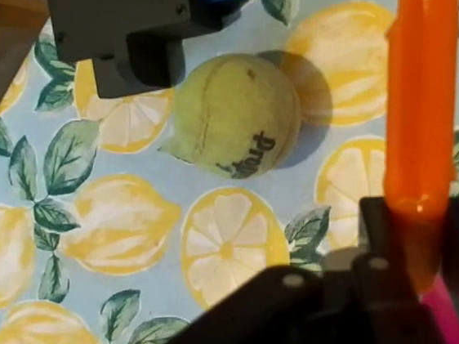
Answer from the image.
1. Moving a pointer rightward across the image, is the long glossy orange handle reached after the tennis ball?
yes
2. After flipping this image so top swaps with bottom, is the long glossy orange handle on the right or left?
right
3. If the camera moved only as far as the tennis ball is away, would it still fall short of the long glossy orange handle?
no
